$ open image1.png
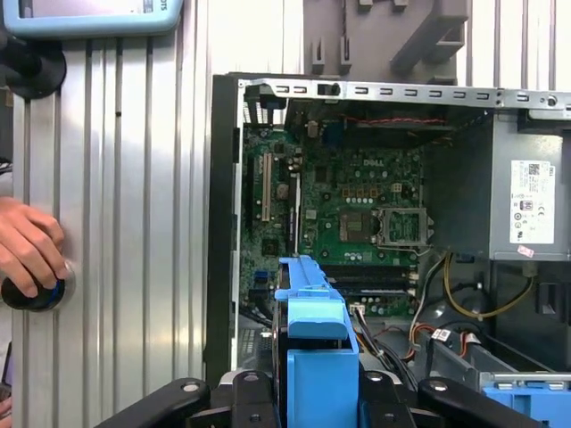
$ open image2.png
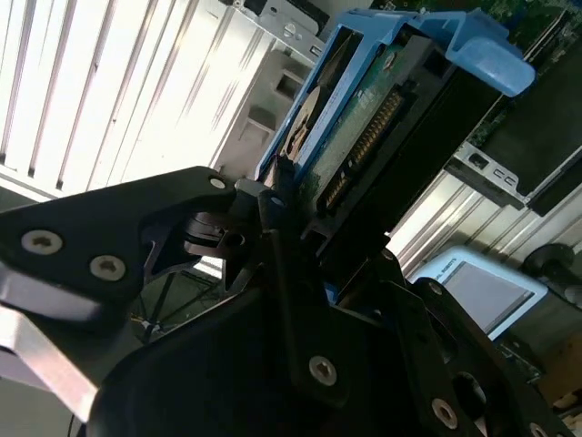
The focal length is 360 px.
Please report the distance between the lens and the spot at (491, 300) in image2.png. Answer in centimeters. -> 61.0
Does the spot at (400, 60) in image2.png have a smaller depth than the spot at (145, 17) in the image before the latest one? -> Yes.
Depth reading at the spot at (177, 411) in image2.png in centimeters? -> 5.4
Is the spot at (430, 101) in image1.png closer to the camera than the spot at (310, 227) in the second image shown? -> No.
